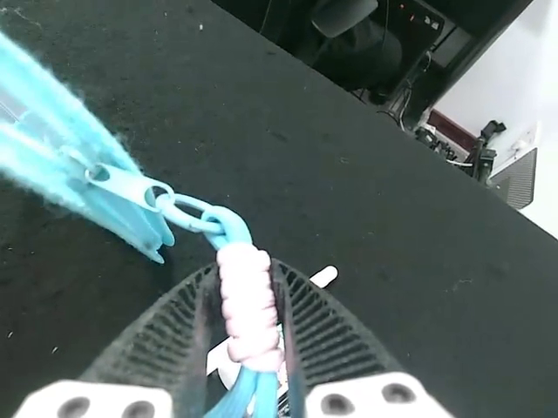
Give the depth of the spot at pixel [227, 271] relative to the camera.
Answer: 12.3 centimetres
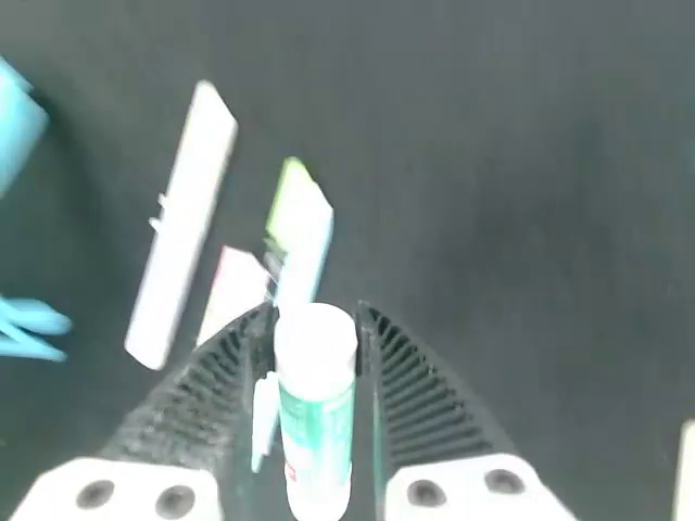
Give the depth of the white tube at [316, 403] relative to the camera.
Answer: 12.3 centimetres
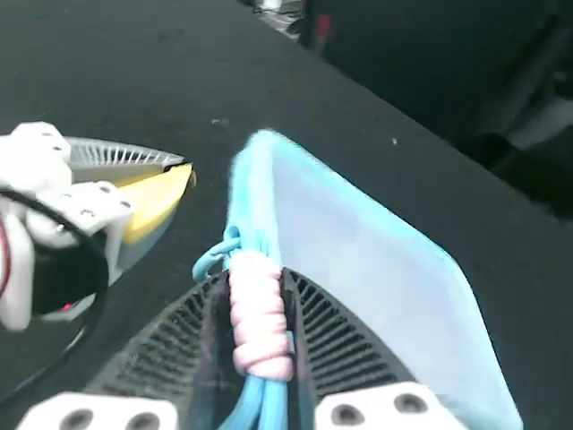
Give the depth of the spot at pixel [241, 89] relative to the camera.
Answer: 42.6 centimetres
